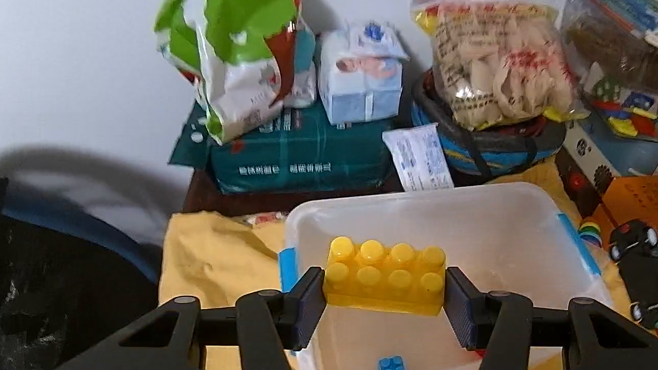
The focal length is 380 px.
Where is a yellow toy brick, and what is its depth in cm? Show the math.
Location: (384, 277)
Opposite edges: (380, 311), (387, 246)
Size in pixels = sqrt((387 - 380)^2 + (311 - 246)^2) = 65 px
Physical size ≈ 2.6 cm
Distance from the camera = focal length * physical size / size in pixels = 380 * 2.6 / 65 = 15.2 cm
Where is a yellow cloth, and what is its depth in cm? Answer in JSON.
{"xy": [205, 256], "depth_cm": 44.6}
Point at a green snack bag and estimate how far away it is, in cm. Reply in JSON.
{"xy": [231, 31], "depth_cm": 43.7}
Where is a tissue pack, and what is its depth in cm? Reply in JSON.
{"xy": [364, 77], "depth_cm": 50.3}
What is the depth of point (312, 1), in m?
0.57
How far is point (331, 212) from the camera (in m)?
0.35
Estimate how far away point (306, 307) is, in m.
0.11
